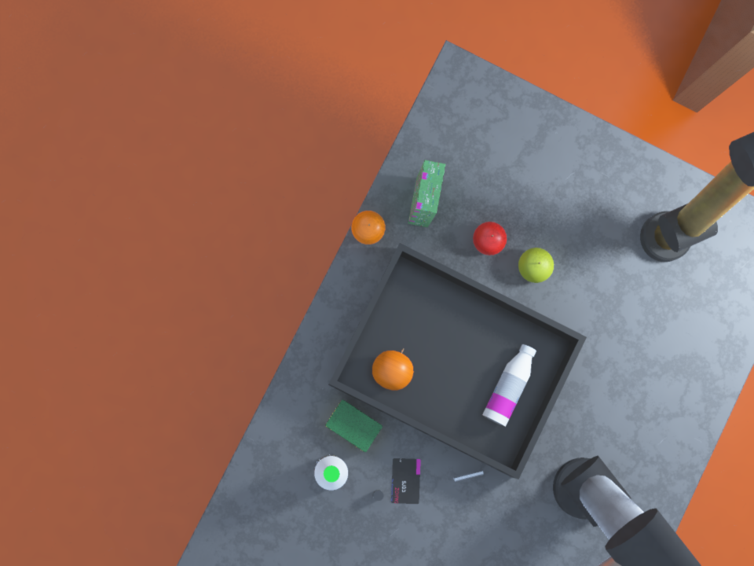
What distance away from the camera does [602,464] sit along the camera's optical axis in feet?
7.771

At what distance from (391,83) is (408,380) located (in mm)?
1073

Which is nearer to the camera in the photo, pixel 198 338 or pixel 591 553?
pixel 591 553

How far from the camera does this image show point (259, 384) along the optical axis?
317.2cm

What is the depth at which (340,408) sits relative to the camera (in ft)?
8.102

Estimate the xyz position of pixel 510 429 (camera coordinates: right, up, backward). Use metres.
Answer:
(0.259, -0.285, -2.508)

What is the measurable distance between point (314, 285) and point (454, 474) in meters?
0.853

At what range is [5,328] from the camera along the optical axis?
315.4 centimetres

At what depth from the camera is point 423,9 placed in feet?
10.813

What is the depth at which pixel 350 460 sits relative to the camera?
8.165 ft

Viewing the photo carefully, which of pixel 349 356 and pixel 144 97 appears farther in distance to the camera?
pixel 144 97

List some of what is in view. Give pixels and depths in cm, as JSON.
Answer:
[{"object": "card", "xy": [405, 481], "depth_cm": 248.9}]

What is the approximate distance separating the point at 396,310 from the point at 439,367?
13.9 centimetres

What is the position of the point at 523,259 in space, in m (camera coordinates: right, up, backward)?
(0.284, 0.045, -2.498)

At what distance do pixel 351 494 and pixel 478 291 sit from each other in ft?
1.510

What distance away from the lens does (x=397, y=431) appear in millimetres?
2499

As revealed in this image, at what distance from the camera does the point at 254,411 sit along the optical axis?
316.4cm
